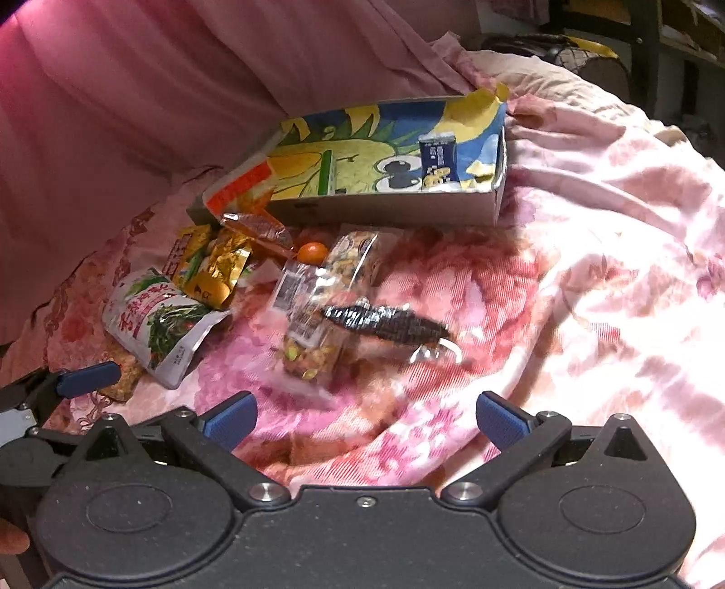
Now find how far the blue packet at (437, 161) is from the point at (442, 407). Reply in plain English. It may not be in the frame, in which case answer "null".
Taking depth into account, the point at (442, 407) and the blue packet at (437, 161) are 0.246 m apart.
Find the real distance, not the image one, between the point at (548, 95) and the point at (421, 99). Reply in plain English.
Measured point to point, the point at (548, 95) and the point at (421, 99) are 0.179 m apart.
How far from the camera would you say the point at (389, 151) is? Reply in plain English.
The point at (389, 151) has a depth from the camera of 0.382 m.
